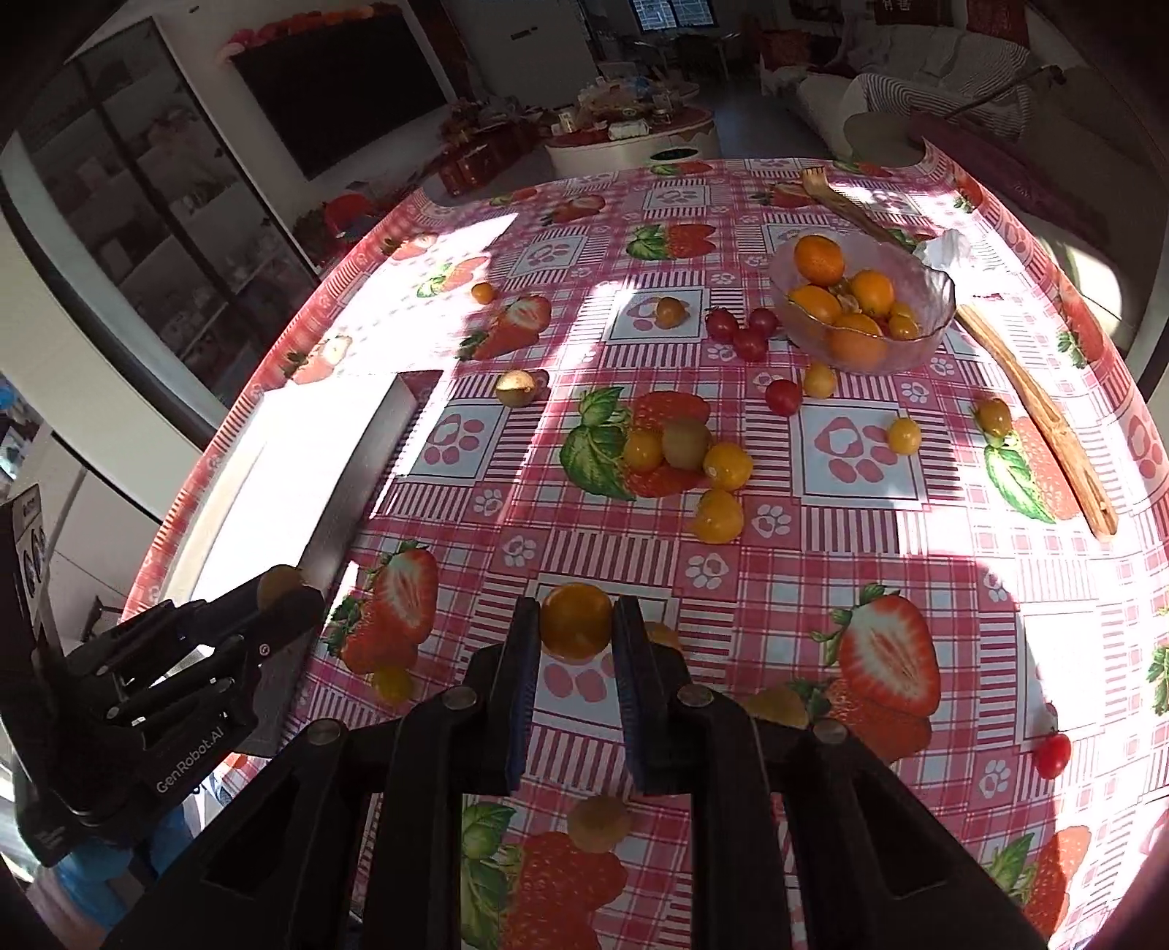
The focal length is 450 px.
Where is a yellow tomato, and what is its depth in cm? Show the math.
Location: (728, 466)
Edge pixels: (709, 449), (744, 483)
Apparent size = √((744 − 709)² + (483 − 449)²) = 49 px
Actual size ≈ 2.4 cm
Distance from the camera = focal length × actual size / apparent size = 450 × 2.4 / 49 = 22.0 cm
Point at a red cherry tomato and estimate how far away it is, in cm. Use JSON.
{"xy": [781, 394], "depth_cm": 21.8}
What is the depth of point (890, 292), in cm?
21.8
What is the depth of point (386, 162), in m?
2.139
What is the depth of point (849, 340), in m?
0.194
